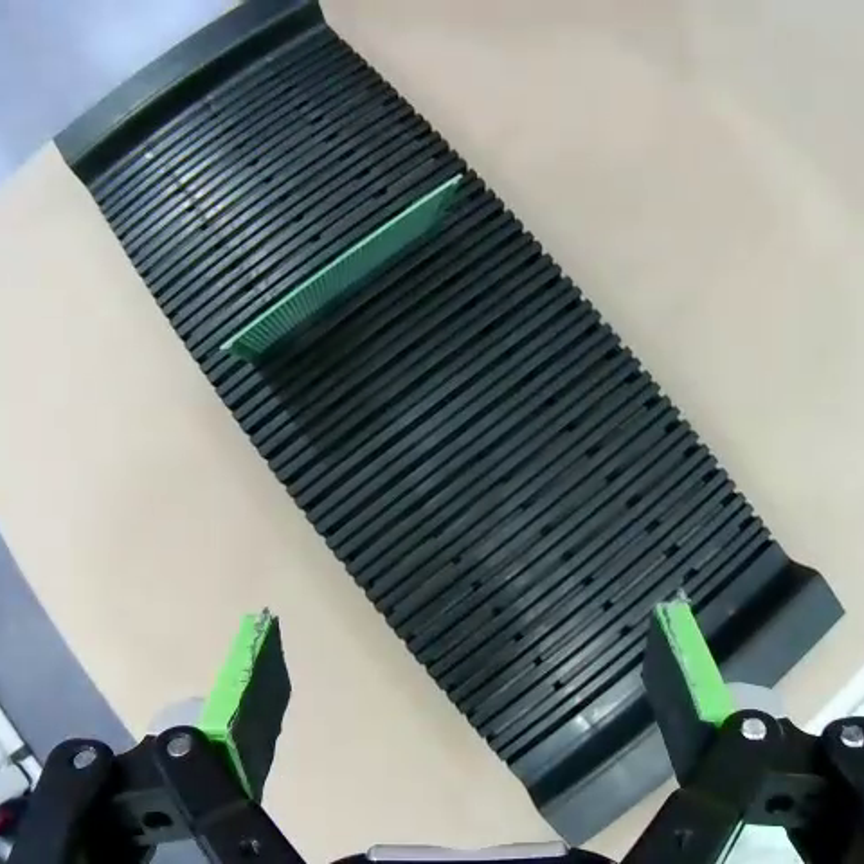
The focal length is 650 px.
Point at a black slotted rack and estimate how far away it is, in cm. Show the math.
Location: (459, 423)
Endpoints: (300, 507), (572, 285)
Apparent span = √((572 − 300)² + (507 − 285)²) = 351 px
True span ≈ 17.7 cm
Distance = focal length × true span ÷ apparent span = 650 × 17.7 ÷ 351 = 32.8 cm
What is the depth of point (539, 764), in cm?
28.9
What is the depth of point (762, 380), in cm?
34.6
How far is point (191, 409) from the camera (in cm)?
33.2
